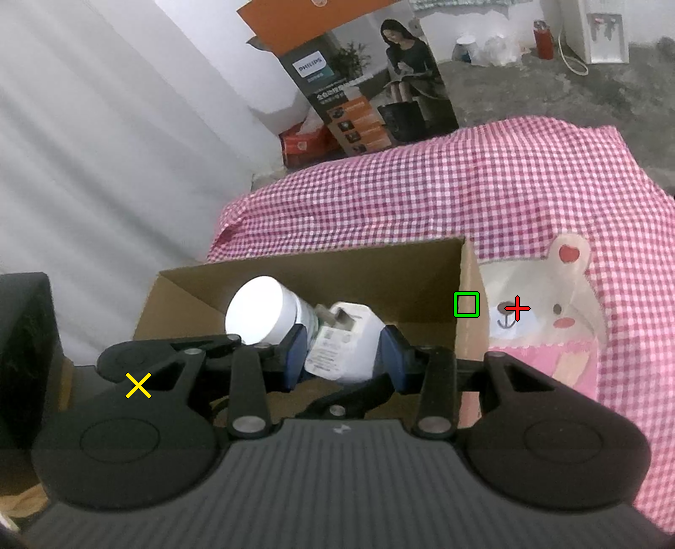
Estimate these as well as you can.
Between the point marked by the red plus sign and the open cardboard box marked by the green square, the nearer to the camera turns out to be the open cardboard box marked by the green square.
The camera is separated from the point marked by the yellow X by 6.6 cm.
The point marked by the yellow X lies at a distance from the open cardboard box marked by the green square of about 13.5 cm.
